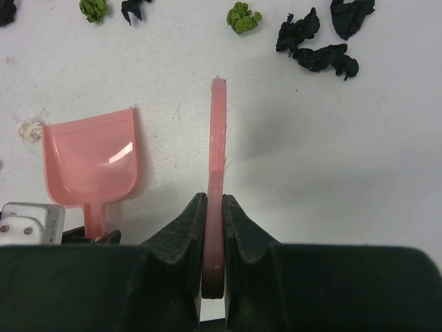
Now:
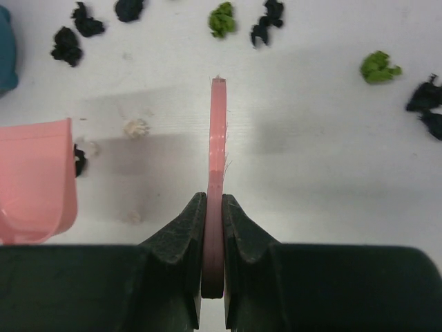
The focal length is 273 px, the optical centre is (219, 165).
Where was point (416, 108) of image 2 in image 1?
[285, 47]
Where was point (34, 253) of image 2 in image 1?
on the gripper
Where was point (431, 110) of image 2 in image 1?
[298, 47]
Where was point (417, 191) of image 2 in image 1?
[307, 124]
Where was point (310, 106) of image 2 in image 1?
[195, 69]
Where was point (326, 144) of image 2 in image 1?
hidden
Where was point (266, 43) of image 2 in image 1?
[140, 17]
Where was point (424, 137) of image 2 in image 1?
[300, 72]
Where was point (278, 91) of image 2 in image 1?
[163, 61]
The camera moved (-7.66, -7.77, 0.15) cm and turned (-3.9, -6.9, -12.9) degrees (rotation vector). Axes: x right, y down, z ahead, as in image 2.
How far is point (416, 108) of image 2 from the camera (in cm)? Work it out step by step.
Match in image 1: (285, 47)
Lens distortion: small
Corrected for the turn = (285, 47) rotated by (3.9, 6.9, 12.9) degrees = (353, 42)
Shift in y = 42 - 108 = -66 px
Pixels from centre = 42 - 165 = -123 px
Depth = (focal length * move down - pixels from centre * move ahead) / shift = (273 * (-7.77) - (-123) * 0.15) / (-66) = (-2121.21 - (-18.45)) / (-66) = -2102.76 / (-66) = 31.9 cm
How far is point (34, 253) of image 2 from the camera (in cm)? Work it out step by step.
Match in image 1: it moves with the camera, so can't triangulate
Estimated depth: about 3.3 cm
